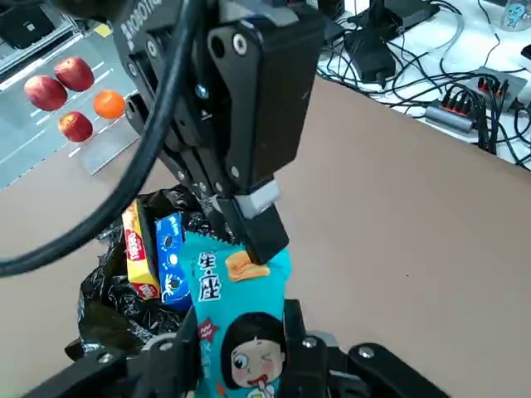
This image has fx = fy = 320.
Lining up the fingers on the teal packet means moving them 0.3 cm to the left and 1.8 cm up.
